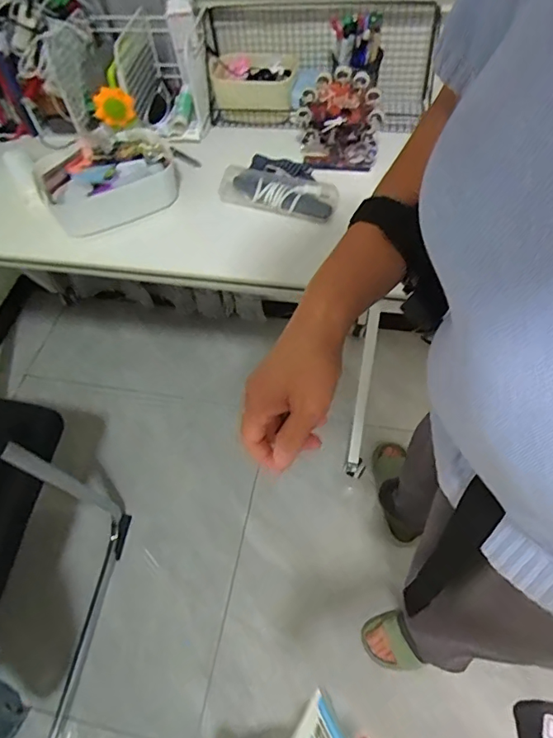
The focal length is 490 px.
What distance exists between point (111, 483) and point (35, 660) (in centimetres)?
41.7

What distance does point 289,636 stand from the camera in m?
1.14

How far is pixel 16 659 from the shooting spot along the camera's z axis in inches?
42.09

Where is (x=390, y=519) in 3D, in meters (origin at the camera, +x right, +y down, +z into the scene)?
(0.253, 0.334, 1.077)

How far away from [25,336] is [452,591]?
1599 millimetres

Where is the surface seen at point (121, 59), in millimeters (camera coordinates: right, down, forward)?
(-248, -496, 780)

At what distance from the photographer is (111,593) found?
122.8 centimetres

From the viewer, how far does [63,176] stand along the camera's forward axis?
0.76 m

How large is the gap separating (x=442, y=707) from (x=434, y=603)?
728 millimetres

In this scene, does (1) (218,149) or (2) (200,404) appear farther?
(2) (200,404)

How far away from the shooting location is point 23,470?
86.6cm

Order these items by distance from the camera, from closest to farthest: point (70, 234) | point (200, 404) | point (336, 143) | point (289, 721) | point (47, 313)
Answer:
point (70, 234) < point (336, 143) < point (289, 721) < point (200, 404) < point (47, 313)

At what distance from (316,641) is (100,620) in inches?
20.87

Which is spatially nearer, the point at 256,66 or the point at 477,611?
the point at 477,611

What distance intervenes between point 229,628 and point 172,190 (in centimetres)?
95.7

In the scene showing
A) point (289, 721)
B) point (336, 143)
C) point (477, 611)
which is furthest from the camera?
point (289, 721)

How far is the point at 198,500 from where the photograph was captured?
139.1 cm

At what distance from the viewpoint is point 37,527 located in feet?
3.78

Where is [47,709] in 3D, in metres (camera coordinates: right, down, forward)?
(-0.499, 0.742, 1.059)

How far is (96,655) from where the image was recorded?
1159mm

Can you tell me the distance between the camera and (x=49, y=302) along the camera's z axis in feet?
5.58

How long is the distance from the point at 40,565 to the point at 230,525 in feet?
1.63

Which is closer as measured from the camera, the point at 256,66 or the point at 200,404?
the point at 256,66
